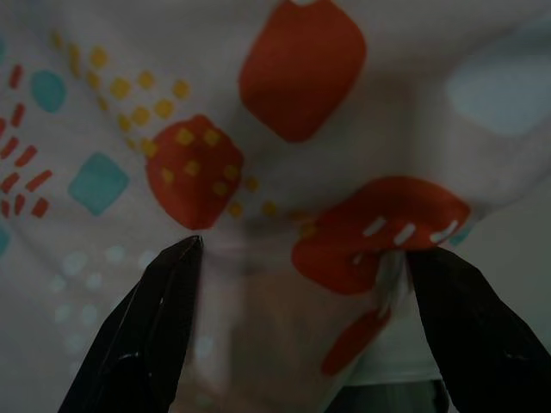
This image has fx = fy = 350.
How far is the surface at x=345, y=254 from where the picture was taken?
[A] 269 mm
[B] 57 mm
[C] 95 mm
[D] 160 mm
C
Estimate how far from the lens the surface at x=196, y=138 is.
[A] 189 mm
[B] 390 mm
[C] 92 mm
C
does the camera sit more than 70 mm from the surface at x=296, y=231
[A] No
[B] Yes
B
